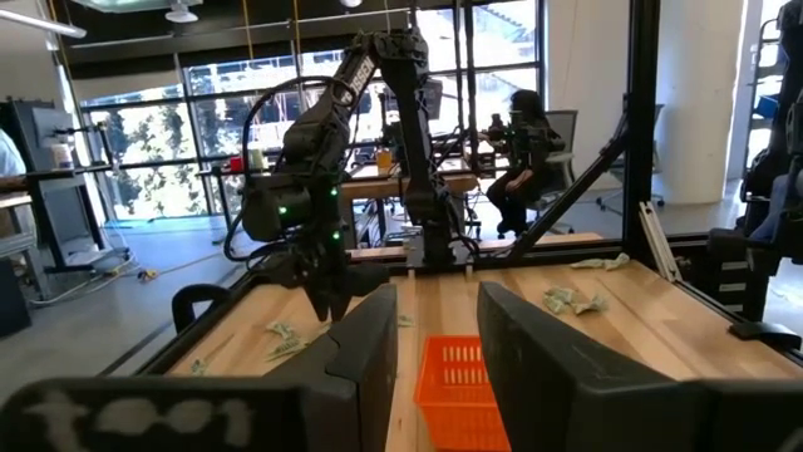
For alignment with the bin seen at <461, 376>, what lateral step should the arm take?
Just about 4.9cm to the right.
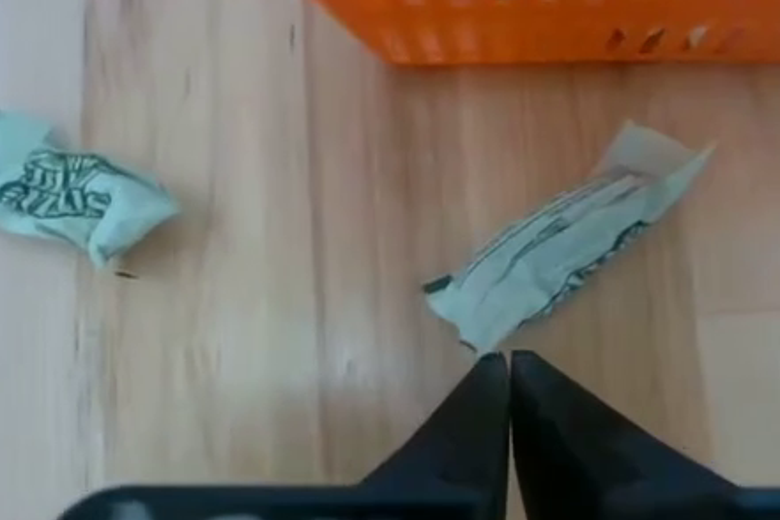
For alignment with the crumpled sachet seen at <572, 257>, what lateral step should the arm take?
Just about 1.2cm to the right.
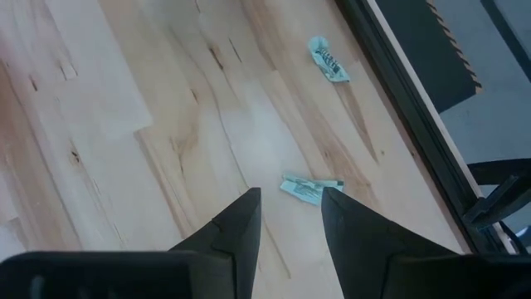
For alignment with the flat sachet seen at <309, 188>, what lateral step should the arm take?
Just about 2.9cm to the right.
